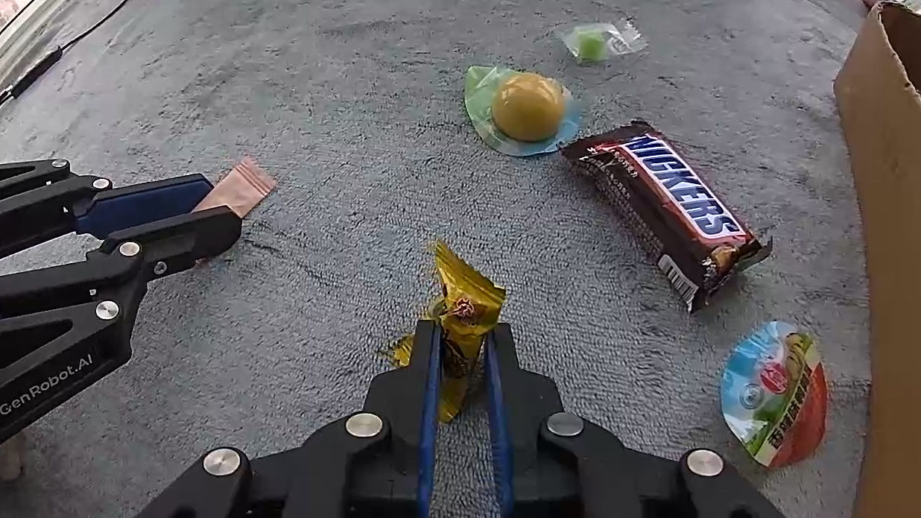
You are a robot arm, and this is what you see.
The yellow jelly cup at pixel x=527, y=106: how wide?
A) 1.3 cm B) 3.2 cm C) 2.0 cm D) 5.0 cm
B

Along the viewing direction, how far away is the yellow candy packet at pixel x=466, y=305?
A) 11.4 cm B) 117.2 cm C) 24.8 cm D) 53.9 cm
A

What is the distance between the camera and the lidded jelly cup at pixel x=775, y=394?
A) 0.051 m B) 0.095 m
B

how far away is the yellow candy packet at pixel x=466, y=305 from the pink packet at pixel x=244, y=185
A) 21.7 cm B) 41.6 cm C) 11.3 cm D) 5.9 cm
C

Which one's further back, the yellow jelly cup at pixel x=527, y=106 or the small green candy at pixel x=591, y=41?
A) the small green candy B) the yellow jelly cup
A

